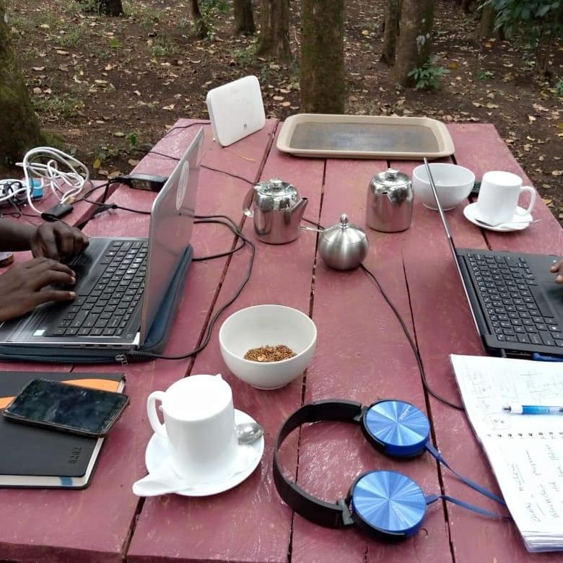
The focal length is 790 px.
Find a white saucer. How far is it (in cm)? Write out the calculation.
Position in the image: (205, 489)
Opposite edges: (146, 463), (261, 457)
Apparent size = sqrt((261 - 146)^2 + (463 - 457)^2) = 115 px
Actual size: about 13.7 cm
Distance from the camera = focal length * actual size / apparent size = 790 * 13.7 / 115 = 94.1 cm
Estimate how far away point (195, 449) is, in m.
0.891
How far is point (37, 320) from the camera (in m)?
1.171
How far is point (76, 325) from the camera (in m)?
1.157
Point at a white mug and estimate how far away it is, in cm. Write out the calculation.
Position in the image: (197, 426)
Opposite edges: (184, 379), (213, 481)
Apparent size = sqrt((213 - 184)^2 + (481 - 379)^2) = 106 px
Actual size: about 12.1 cm
Distance from the camera = focal length * actual size / apparent size = 790 * 12.1 / 106 = 90.2 cm
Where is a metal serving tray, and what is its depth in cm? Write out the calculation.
Position in the image: (364, 136)
Opposite edges: (278, 135), (452, 141)
Apparent size = sqrt((452 - 278)^2 + (141 - 135)^2) = 174 px
Actual size: about 40.8 cm
Distance from the camera = focal length * actual size / apparent size = 790 * 40.8 / 174 = 185.2 cm
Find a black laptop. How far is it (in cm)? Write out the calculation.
Position in the image: (512, 299)
Opposite edges: (431, 186), (561, 356)
Apparent size = sqrt((561 - 431)^2 + (356 - 186)^2) = 214 px
Actual size: about 32.6 cm
Distance from the camera = focal length * actual size / apparent size = 790 * 32.6 / 214 = 120.3 cm
